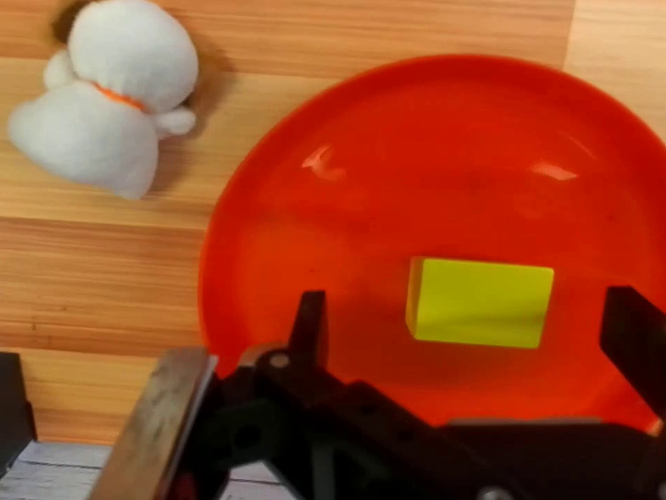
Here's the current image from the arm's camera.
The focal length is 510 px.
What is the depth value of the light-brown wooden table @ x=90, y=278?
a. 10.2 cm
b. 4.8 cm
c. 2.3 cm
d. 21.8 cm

d

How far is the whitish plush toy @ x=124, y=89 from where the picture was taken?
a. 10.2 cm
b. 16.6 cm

b

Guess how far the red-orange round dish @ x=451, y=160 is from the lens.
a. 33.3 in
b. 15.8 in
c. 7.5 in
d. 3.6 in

c

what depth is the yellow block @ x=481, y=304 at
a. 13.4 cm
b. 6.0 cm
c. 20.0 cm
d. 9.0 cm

c

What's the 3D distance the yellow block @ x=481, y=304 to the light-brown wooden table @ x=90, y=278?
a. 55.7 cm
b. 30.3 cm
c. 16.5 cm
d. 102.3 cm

c

